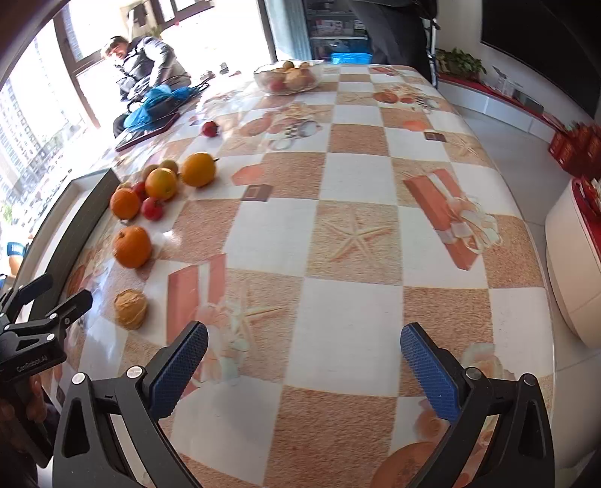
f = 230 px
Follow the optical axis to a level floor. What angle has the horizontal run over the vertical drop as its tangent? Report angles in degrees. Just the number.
35

